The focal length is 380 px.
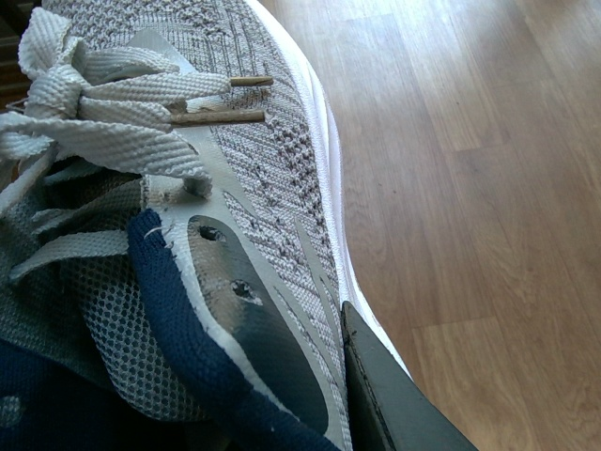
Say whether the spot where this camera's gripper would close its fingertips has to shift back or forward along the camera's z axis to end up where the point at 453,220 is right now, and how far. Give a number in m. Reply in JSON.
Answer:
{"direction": "forward", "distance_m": 0.447}

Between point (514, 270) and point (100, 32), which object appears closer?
point (100, 32)

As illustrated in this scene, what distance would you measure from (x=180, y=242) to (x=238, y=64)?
0.075m

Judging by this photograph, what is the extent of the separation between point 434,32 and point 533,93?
210 millimetres

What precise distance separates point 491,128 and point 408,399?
642mm

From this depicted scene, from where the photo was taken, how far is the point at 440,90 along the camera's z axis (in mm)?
638

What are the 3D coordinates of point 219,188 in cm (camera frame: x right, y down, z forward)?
(-1.9, -0.9, 8.6)

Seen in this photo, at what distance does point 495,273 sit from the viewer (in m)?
0.516

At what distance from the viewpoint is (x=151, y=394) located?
0.263 ft

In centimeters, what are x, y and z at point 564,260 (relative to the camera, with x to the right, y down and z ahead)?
(36.8, 4.3, 51.7)

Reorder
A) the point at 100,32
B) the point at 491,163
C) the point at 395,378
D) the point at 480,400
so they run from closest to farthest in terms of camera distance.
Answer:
1. the point at 395,378
2. the point at 100,32
3. the point at 480,400
4. the point at 491,163

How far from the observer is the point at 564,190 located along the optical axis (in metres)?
0.556

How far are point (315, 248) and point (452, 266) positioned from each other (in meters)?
0.479

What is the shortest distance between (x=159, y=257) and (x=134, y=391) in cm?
3.3

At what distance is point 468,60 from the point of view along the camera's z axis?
66.3 centimetres

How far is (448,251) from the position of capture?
1.742 ft

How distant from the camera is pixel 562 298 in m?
0.498

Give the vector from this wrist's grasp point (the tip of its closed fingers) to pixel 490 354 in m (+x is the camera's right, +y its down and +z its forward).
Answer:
(0.235, 0.137, 0.375)

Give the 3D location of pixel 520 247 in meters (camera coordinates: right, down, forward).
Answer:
(0.312, 0.025, 0.528)

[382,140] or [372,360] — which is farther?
[382,140]

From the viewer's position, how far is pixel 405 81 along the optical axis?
2.128 ft

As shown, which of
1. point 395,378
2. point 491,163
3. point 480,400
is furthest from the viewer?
point 491,163

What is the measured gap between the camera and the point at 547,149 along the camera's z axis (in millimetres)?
584

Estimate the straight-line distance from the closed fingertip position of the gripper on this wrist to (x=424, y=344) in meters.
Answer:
0.433

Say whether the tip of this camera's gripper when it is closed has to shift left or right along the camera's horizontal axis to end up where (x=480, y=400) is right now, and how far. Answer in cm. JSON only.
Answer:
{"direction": "right", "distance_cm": 21.3}

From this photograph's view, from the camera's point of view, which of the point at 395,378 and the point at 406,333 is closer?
the point at 395,378

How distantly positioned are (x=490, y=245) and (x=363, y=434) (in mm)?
528
